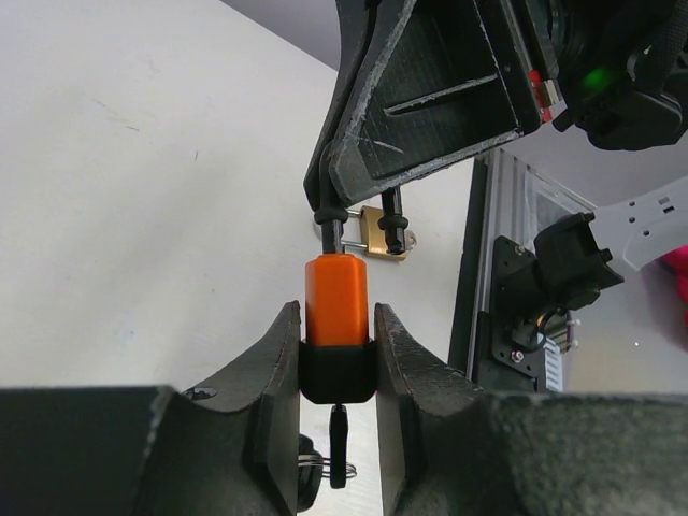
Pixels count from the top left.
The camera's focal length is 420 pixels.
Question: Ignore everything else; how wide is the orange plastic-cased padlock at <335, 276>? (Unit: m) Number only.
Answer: 0.018

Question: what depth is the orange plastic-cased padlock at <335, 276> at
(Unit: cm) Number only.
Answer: 12.3

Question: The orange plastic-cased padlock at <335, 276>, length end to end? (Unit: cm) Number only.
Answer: 2.6

